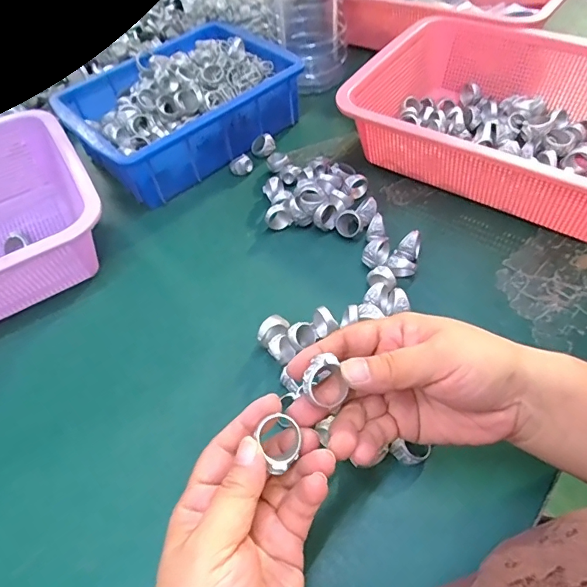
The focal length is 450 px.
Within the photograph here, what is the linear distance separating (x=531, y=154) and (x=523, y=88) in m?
0.113

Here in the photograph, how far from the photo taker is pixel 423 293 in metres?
0.397

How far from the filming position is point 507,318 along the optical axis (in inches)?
14.56

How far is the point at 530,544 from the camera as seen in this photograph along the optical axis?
23.6 cm

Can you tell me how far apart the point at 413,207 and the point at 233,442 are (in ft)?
1.023

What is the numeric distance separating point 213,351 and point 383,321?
166mm

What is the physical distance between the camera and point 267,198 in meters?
0.477

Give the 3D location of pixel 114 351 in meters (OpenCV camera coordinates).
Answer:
(-0.158, 0.051, 0.397)

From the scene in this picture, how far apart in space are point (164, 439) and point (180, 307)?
0.394 feet

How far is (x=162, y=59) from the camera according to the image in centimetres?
51.3

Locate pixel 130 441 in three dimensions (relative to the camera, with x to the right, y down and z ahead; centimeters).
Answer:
(-12.5, 11.4, 34.5)

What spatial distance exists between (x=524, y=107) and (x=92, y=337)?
1.568 ft

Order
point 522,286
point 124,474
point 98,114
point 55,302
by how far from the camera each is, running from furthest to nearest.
point 98,114
point 55,302
point 522,286
point 124,474

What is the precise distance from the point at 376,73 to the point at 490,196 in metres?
0.177

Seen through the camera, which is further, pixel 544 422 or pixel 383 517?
pixel 383 517

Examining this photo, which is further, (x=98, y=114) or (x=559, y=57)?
(x=98, y=114)

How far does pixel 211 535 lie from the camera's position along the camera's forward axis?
198 millimetres

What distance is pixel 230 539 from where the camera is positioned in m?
0.199

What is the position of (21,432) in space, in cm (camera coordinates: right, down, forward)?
(-21.9, 11.2, 36.3)

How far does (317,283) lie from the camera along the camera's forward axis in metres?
0.406

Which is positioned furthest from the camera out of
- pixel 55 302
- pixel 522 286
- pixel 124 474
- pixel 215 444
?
pixel 55 302

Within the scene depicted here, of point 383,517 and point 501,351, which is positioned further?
point 383,517

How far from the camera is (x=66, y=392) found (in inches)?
14.95
